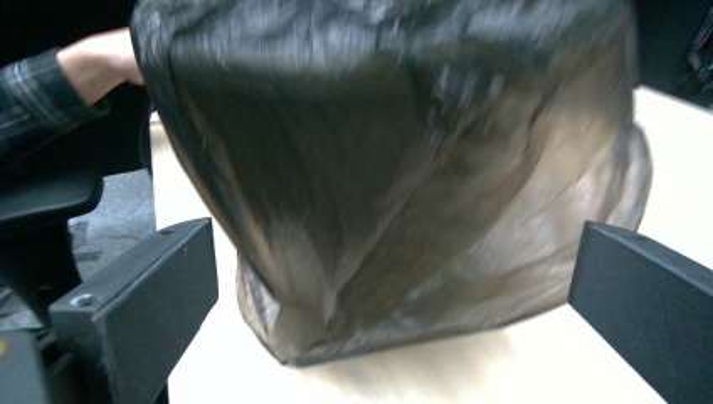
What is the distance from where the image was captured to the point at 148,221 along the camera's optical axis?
134.6cm

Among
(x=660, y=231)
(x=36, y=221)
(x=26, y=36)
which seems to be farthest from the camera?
(x=26, y=36)

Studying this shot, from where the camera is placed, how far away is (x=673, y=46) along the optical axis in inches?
50.24

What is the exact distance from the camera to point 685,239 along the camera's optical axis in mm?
288

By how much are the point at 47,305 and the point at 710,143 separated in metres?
0.804

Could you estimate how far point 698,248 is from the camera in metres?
0.282

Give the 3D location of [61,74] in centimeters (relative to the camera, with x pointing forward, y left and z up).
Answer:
(39.5, 32.1, 13.8)

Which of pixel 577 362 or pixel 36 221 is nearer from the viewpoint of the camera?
pixel 577 362

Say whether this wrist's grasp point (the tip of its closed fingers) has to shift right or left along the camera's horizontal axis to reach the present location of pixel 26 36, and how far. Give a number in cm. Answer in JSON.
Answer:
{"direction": "left", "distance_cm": 88.6}

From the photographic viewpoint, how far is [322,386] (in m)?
0.230

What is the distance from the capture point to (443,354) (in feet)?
0.786

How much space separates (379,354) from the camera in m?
0.242

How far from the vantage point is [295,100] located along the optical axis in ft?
0.354

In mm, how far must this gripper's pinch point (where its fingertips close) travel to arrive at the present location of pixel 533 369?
183

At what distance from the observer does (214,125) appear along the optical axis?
0.119m

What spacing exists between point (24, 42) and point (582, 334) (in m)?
1.372

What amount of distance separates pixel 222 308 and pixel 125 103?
3.806 ft

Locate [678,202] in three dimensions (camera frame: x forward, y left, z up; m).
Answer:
(0.319, -0.283, -0.001)

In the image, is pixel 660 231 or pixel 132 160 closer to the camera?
pixel 660 231

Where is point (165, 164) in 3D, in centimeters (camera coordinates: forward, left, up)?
(42.2, 22.1, 4.4)

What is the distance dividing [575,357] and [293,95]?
0.787ft

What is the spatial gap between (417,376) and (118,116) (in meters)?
1.310

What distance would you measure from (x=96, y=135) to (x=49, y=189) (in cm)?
96.1

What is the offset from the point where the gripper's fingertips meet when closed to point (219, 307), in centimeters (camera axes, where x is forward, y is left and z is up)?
(16.3, 11.2, -7.3)

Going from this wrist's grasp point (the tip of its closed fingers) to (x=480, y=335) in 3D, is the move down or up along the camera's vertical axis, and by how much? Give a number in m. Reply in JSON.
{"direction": "down", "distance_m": 0.084}

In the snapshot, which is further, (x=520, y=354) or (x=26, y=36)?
(x=26, y=36)

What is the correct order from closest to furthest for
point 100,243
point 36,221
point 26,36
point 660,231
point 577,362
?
point 577,362, point 660,231, point 36,221, point 26,36, point 100,243
